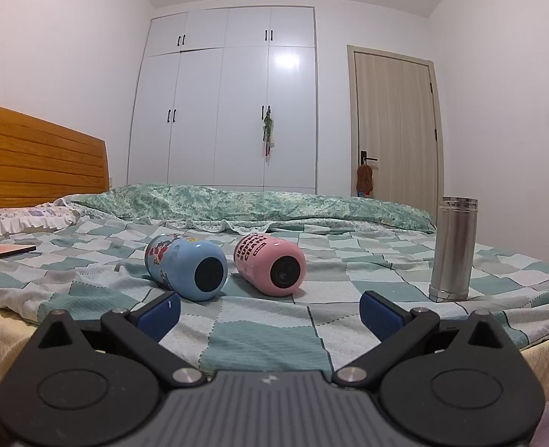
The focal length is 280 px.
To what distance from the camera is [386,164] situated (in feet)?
7.620

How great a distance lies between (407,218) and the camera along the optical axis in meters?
1.174

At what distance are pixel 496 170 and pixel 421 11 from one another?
2.008 metres

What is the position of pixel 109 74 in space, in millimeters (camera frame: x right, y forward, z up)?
(-1400, 1861, 1269)

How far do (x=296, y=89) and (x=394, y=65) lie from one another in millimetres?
1031

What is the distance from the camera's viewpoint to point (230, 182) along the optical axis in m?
2.370

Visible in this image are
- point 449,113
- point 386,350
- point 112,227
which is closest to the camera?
point 386,350

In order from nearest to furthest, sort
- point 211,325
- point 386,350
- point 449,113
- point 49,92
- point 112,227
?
point 386,350
point 211,325
point 112,227
point 49,92
point 449,113

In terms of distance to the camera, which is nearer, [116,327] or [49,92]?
[116,327]

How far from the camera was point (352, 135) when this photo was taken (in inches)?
91.14

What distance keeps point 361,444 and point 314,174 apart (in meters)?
2.373

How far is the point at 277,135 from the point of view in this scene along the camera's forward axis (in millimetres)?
2333

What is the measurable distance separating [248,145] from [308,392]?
7.900ft

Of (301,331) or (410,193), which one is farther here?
(410,193)

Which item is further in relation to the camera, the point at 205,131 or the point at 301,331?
the point at 205,131

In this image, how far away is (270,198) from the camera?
4.093 ft

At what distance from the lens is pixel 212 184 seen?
7.798ft

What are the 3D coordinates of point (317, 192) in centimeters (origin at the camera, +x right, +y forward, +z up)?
(36.6, 235.5, 26.4)

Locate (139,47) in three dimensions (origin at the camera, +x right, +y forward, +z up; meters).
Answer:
(-1.370, 2.230, 1.792)

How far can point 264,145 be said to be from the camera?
234.2 centimetres

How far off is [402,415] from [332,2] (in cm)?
324.0

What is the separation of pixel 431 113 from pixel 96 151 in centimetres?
295.5

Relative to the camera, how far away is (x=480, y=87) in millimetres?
1618
